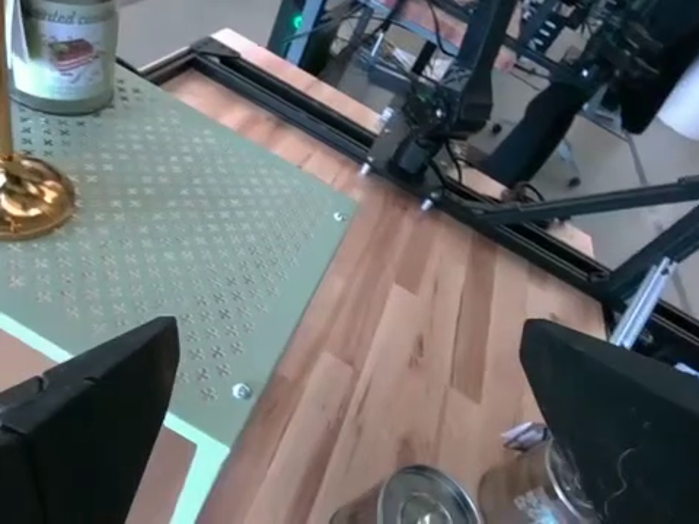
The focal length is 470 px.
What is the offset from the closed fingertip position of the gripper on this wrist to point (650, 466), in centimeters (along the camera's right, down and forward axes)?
(4.6, 1.2, -3.4)

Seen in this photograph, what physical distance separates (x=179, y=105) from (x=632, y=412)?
1.241 ft

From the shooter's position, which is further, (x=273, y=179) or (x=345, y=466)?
(x=345, y=466)

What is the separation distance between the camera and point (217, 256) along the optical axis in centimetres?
29.0

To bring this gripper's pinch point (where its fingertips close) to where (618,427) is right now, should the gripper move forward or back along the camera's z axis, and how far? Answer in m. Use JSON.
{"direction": "back", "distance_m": 0.028}

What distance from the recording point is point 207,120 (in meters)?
0.377

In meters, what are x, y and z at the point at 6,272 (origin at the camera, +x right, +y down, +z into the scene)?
(-0.172, 0.005, 0.221)

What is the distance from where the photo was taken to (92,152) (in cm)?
30.1

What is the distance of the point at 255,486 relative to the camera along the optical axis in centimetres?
35.7

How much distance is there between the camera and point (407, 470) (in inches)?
12.73

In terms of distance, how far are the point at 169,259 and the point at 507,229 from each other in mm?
598

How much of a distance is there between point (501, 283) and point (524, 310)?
0.049 metres

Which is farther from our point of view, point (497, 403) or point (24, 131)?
point (497, 403)

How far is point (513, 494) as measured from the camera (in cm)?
40.5

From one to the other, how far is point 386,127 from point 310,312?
0.413 metres

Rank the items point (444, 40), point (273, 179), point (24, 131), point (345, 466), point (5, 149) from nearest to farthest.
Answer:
point (5, 149)
point (24, 131)
point (273, 179)
point (345, 466)
point (444, 40)

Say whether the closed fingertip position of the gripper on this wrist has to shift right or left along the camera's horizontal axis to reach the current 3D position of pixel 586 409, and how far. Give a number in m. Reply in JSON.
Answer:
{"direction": "right", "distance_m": 0.043}

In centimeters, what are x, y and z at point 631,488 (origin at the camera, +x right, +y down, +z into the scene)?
(4.6, 3.7, 8.0)

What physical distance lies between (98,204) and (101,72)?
10.2cm

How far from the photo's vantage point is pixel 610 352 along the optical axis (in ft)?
0.294

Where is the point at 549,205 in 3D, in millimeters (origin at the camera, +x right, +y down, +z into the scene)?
(296, -84, 730)

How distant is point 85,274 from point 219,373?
0.090 m

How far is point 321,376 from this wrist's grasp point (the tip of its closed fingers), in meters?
0.352

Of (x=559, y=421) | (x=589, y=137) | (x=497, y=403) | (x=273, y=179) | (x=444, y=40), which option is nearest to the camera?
(x=559, y=421)

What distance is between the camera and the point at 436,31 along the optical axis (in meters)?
1.479

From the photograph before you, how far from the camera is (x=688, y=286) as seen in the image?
322.7 cm

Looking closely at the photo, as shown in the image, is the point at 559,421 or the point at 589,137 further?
the point at 589,137
